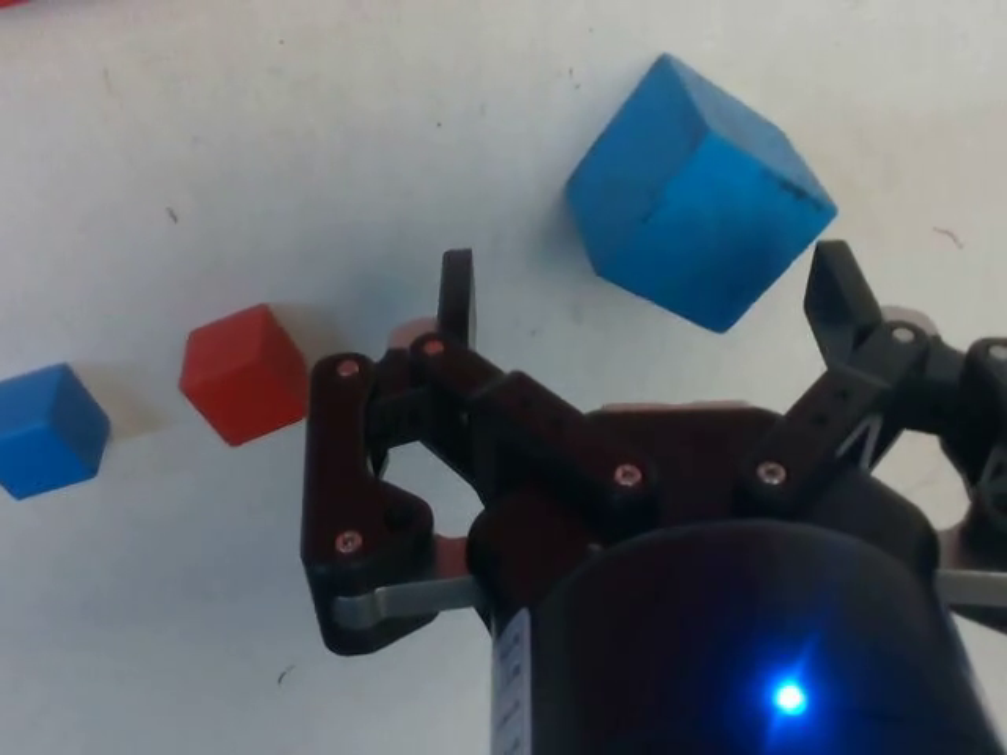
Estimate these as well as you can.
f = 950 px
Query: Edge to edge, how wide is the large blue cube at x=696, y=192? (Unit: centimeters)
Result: about 6.7 cm
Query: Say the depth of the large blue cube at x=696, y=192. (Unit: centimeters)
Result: about 24.4 cm
